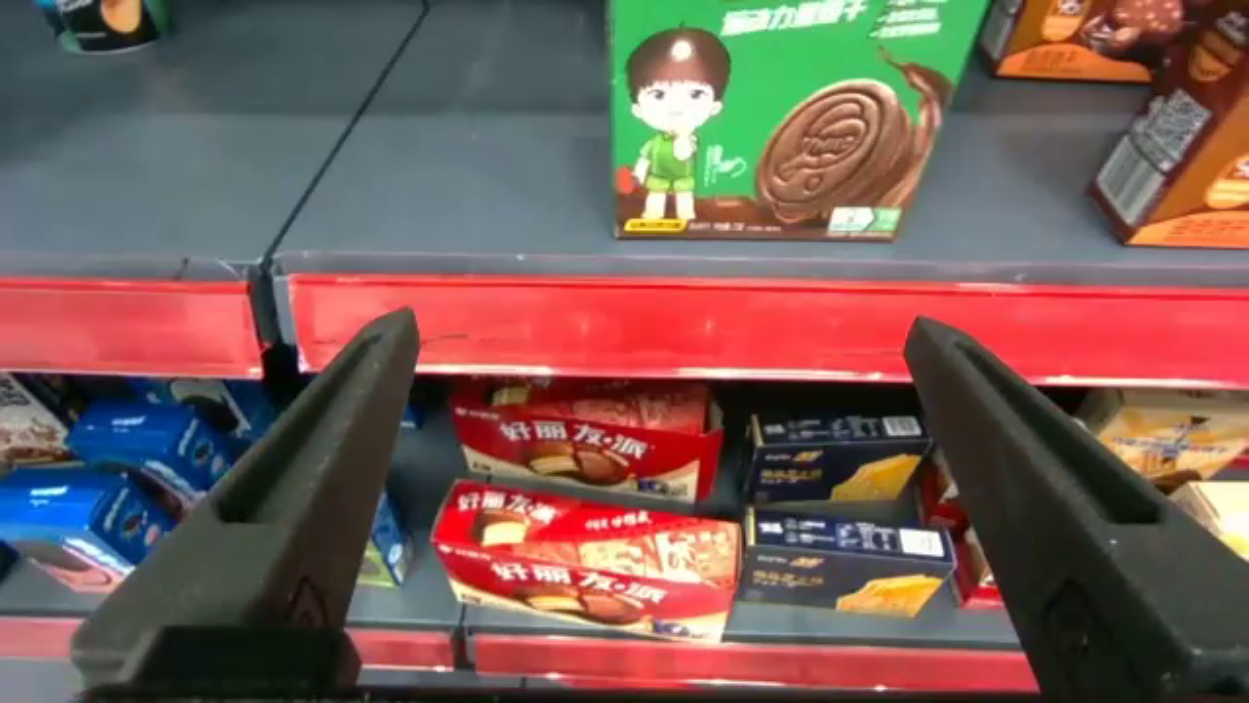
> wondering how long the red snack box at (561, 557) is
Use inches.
about 9.1 inches
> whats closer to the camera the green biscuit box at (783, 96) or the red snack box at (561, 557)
the green biscuit box
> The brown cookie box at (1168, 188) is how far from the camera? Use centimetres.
about 22.0 centimetres
